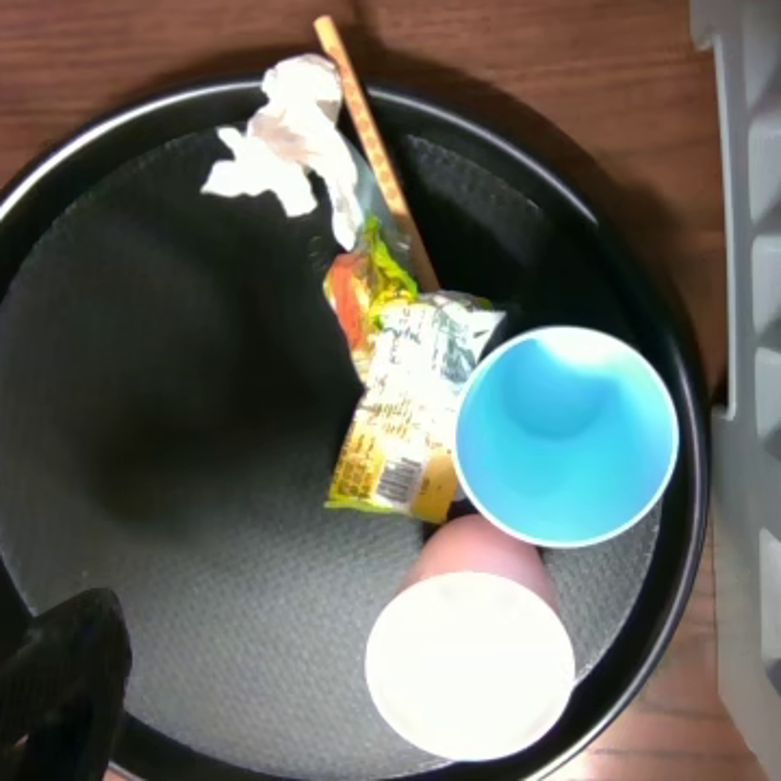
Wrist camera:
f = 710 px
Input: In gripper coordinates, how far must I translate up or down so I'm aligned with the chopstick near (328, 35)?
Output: In the gripper frame, the vertical correction needed to align with the chopstick near (328, 35) is 8.2 cm up.
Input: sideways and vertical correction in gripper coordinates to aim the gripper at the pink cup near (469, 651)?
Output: The alignment correction needed for the pink cup near (469, 651) in the gripper's own frame is 0.6 cm left and 12.4 cm down.
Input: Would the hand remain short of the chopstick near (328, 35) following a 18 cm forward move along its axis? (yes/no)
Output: yes
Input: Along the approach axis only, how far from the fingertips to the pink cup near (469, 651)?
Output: Depth-wise, along the approach, the pink cup near (469, 651) lies in front of the fingers by 12.2 cm.
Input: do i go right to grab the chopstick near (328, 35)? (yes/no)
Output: no
